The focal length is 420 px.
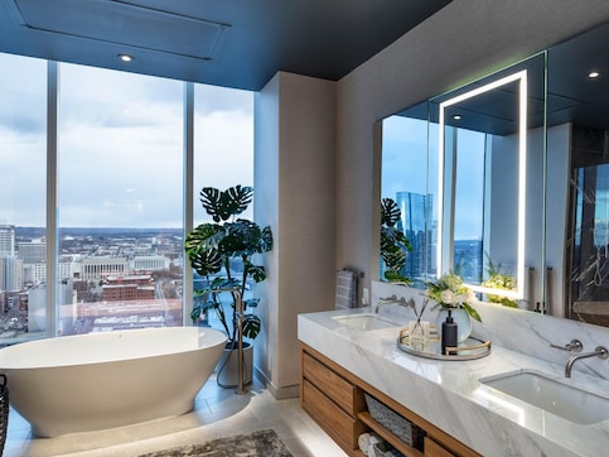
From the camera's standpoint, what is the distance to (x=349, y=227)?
3599 millimetres

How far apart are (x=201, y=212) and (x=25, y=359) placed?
1.84 meters

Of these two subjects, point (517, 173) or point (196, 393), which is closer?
point (517, 173)

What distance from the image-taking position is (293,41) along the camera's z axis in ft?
10.0

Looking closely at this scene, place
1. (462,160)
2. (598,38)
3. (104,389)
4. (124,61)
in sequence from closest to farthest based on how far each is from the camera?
(598,38) → (462,160) → (104,389) → (124,61)

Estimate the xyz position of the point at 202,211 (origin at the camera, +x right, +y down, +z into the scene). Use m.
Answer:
(-1.00, -0.17, 4.26)

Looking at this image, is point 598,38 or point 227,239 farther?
point 227,239

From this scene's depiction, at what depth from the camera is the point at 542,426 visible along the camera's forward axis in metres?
1.24

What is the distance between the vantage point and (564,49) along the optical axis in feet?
5.79

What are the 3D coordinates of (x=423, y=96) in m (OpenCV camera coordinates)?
(0.78, -0.86, 2.72)

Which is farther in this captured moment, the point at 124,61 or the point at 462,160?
the point at 124,61

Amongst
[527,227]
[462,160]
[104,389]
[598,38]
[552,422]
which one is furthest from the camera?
[104,389]

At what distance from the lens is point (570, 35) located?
5.82 feet

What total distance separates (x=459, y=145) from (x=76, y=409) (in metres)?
3.07

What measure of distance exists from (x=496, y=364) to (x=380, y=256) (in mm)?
1424

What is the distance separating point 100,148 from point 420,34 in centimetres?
299

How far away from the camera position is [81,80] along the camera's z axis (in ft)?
13.0

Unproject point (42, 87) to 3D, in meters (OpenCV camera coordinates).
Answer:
(-2.29, -1.23, 3.87)

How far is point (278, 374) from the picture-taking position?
365cm

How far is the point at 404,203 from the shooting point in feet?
9.64

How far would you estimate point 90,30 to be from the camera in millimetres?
3017

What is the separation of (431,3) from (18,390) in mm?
3550

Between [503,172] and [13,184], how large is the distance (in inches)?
153
